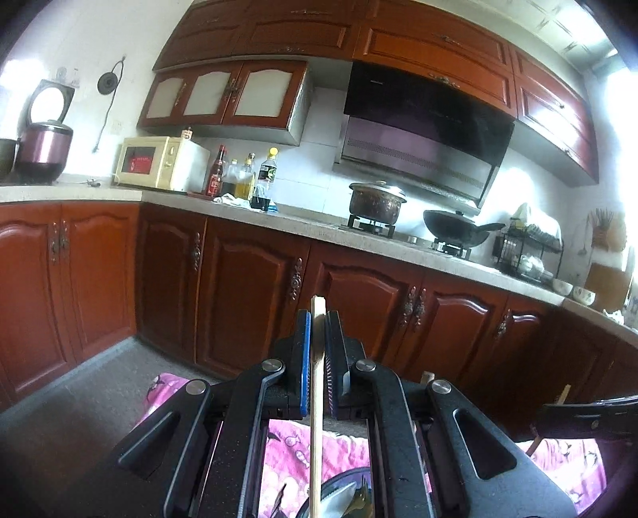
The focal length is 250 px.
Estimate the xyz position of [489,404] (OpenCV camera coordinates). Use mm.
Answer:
(831, 688, 803)

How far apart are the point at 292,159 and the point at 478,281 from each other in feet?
3.714

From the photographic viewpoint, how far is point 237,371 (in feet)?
3.073

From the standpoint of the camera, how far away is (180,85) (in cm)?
104.0

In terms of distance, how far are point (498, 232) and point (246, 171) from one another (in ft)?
4.917

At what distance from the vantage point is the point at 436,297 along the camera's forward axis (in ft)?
2.573

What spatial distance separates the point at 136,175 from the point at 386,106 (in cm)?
135.6

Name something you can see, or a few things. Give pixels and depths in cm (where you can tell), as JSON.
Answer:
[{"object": "pot", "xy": [377, 199], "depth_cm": 92.7}, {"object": "microwave", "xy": [160, 161], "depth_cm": 100.6}, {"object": "dark round utensil holder", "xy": [339, 494]}, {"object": "pale wooden chopstick", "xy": [317, 399]}, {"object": "wok", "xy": [459, 230], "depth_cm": 89.9}, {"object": "grey countertop", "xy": [279, 216], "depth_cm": 79.6}]

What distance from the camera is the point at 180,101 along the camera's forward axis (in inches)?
41.64

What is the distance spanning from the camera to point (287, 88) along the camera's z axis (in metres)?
0.994

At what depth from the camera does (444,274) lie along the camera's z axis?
769 mm

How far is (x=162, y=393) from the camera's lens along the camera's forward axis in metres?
0.262

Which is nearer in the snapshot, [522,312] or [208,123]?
[522,312]

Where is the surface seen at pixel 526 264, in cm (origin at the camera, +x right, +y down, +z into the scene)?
(118.8, 2.2, 100.7)

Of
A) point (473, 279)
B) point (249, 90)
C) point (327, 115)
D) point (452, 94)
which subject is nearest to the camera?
point (473, 279)

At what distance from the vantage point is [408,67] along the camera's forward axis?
837 millimetres

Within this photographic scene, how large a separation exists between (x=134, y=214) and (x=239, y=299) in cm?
61.6

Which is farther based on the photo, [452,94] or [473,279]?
[452,94]
